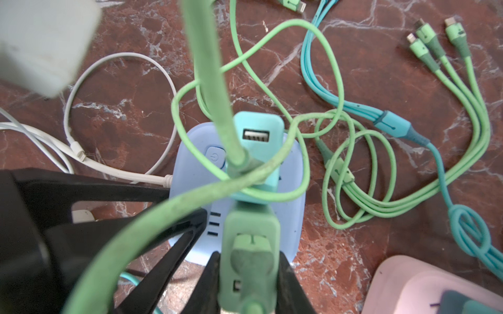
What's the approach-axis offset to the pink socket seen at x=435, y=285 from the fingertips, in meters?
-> 0.006m
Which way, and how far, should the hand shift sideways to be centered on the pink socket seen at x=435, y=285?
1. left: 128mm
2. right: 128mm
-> 2
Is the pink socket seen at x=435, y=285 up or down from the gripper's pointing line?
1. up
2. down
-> 2
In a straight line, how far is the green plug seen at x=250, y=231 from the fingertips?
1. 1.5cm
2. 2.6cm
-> 2
